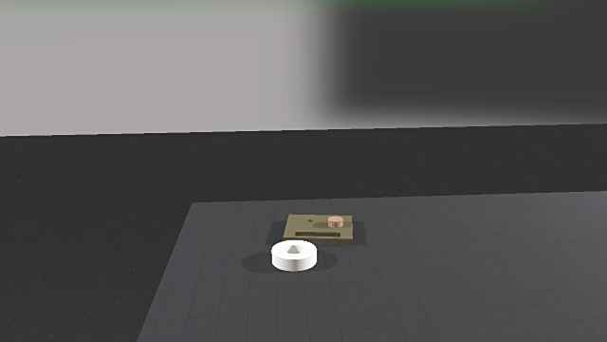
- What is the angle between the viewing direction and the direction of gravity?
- 73°.
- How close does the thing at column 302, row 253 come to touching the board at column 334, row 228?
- 2.5 centimeters.
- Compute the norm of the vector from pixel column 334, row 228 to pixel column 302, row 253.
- 12.1 centimeters.
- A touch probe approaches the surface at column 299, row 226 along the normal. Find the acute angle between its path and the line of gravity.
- 0°.
